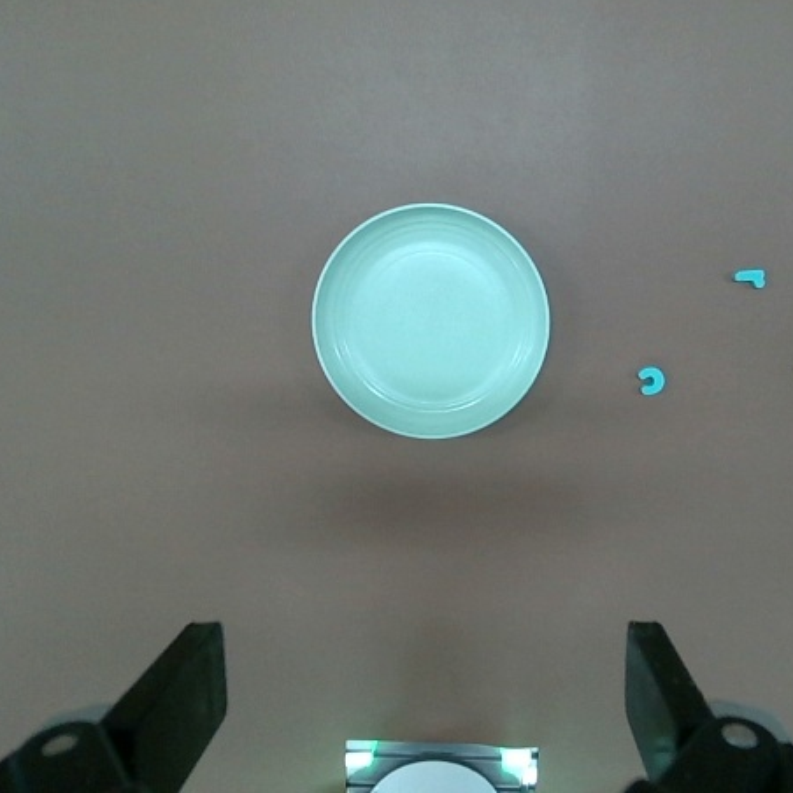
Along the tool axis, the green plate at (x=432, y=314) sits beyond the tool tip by 430 mm.
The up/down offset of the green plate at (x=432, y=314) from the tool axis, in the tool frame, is 80 mm up.
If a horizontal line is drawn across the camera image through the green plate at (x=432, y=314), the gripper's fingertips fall below it.
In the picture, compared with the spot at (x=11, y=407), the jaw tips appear lower.
